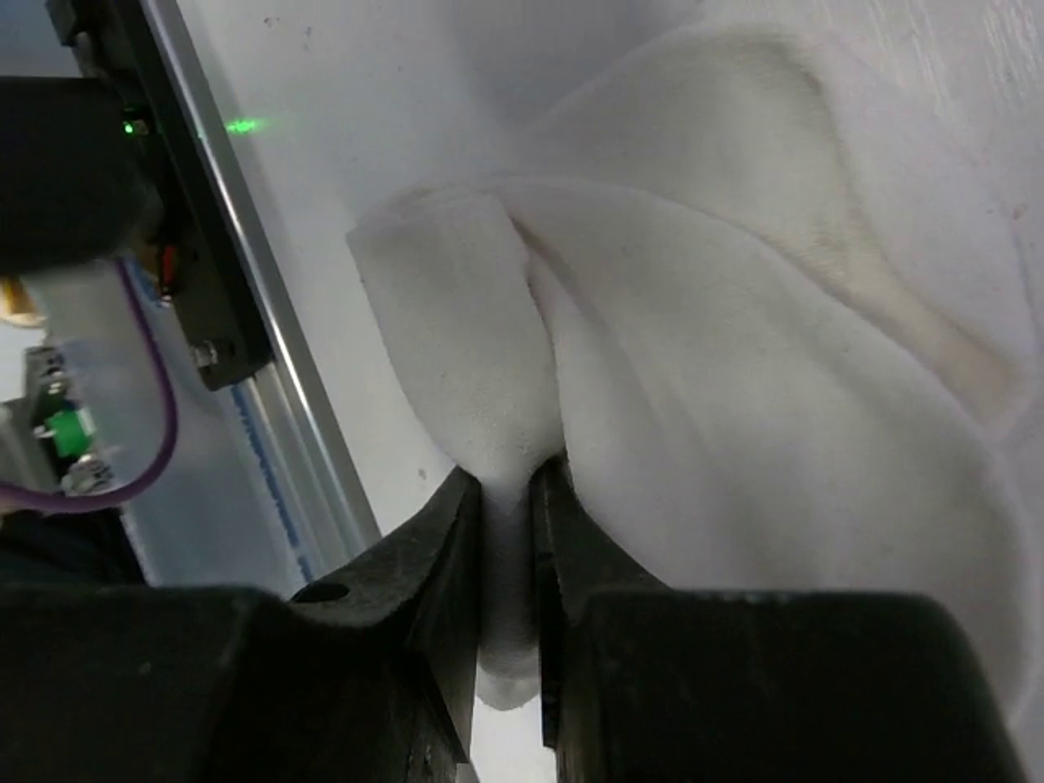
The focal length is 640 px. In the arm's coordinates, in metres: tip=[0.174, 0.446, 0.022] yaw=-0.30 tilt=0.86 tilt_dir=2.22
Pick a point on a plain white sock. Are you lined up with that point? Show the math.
Plain white sock: at (734, 327)
Going straight down, the gripper lands at: (547, 450)
Offset right in the picture ≈ 0.046 m
Offset up in the picture ≈ 0.042 m
Picture right, in the arm's axes = (cos(yaw), sin(yaw)) = (cos(-0.30), sin(-0.30)) = (0.955, -0.296)
Picture up, in the arm's axes = (-sin(yaw), cos(yaw)) = (0.296, 0.955)
Move = offset right * picture right + offset up * picture up = 0.046 * (0.955, -0.296) + 0.042 * (0.296, 0.955) = (0.056, 0.026) m
Target = tip + move = (0.174, 0.446) + (0.056, 0.026) = (0.230, 0.472) m
Length of the move = sqrt(0.056^2 + 0.026^2) = 0.062 m
Lined up (within 0.02 m)? 0.062 >= 0.02, so no
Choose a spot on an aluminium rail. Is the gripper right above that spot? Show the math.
Aluminium rail: at (269, 327)
Going straight down, the gripper lands at: (547, 450)
Offset right in the picture ≈ -0.146 m
Offset up in the picture ≈ -0.001 m
Picture right, in the arm's axes = (cos(yaw), sin(yaw)) = (cos(-0.30), sin(-0.30)) = (0.955, -0.296)
Picture up, in the arm's axes = (-sin(yaw), cos(yaw)) = (0.296, 0.955)
Move = offset right * picture right + offset up * picture up = -0.146 * (0.955, -0.296) + (-0.001) * (0.296, 0.955) = (-0.140, 0.042) m
Target = tip + move = (0.174, 0.446) + (-0.140, 0.042) = (0.034, 0.488) m
Length of the move = sqrt((-0.140)^2 + 0.042^2) = 0.146 m
Lined up (within 0.02 m)? 0.146 >= 0.02, so no
